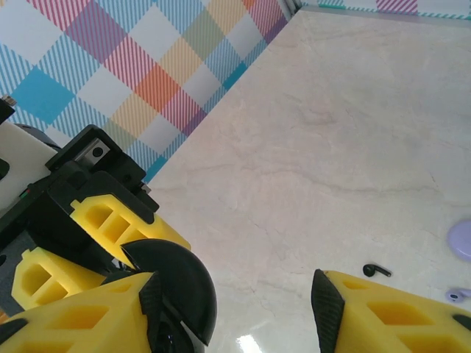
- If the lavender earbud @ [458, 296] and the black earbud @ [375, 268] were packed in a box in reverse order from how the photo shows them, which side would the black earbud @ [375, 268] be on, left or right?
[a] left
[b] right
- [b]
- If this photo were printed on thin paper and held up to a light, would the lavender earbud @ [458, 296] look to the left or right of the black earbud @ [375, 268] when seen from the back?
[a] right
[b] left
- [b]
